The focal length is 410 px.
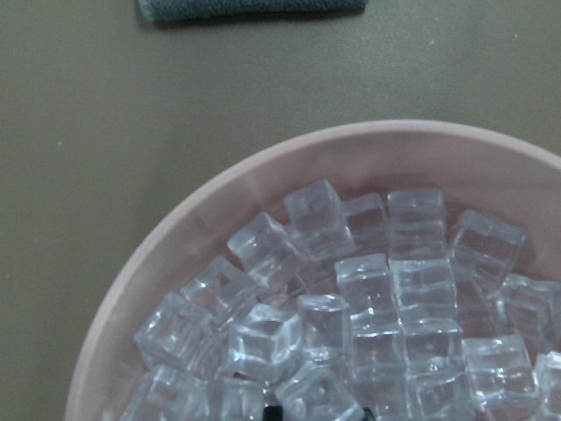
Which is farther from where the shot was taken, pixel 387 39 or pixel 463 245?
pixel 387 39

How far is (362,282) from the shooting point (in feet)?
0.58

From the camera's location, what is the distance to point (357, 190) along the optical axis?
0.19m

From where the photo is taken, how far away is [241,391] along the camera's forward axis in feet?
0.54

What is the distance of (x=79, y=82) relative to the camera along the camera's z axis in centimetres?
22.2

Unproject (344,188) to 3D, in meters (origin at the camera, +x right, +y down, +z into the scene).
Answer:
(0.030, -0.010, 0.193)

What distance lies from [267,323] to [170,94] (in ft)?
0.44

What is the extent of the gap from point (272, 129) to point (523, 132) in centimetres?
13.7

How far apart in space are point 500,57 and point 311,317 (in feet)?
0.58

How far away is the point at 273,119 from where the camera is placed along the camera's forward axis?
220mm

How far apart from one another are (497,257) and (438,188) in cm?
3.9

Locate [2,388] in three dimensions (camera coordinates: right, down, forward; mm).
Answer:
(-148, 95, 213)

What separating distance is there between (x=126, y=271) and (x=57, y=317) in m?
0.07

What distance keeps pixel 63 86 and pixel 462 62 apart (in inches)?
8.63

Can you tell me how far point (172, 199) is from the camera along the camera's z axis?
0.22m

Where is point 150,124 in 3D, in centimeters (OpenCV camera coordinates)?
(-7.1, -4.6, 22.1)

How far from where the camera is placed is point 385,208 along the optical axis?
0.608ft

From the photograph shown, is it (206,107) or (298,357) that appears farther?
(206,107)

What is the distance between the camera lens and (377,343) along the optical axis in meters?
0.17

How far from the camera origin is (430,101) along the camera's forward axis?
0.22 meters

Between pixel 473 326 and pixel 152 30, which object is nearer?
pixel 473 326
